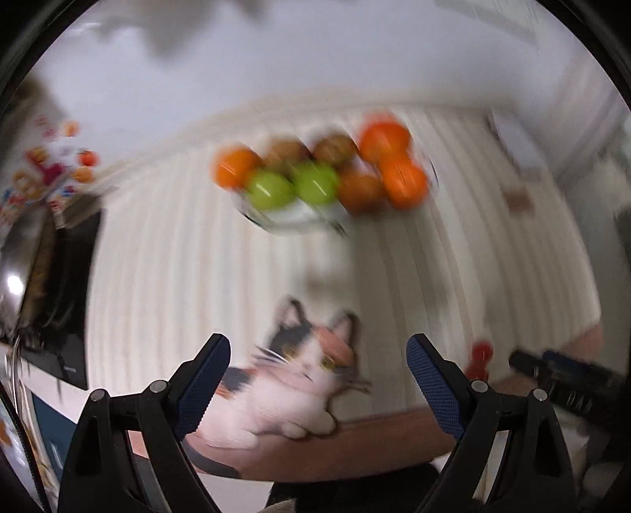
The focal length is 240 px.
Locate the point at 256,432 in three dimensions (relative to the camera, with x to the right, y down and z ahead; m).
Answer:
(-0.070, 0.192, 0.231)

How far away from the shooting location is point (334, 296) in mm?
279

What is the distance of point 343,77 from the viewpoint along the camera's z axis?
1.017 ft

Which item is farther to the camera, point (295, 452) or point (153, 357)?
point (153, 357)

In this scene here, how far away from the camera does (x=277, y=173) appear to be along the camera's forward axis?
0.288m

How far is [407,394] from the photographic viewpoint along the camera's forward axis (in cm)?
23.2

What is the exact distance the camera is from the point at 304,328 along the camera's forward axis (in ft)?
0.885

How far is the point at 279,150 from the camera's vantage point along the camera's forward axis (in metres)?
0.286

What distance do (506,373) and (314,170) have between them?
36.1 centimetres

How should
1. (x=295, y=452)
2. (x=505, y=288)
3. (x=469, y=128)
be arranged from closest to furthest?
1. (x=295, y=452)
2. (x=505, y=288)
3. (x=469, y=128)

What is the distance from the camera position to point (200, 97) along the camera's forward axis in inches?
11.81

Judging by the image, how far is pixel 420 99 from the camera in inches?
13.64

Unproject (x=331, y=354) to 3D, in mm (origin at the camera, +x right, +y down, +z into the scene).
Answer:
(16, 94, 257)

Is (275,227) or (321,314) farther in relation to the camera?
(275,227)

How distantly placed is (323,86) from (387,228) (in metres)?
0.271

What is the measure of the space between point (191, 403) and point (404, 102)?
0.503 meters

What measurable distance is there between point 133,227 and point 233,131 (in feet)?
0.851
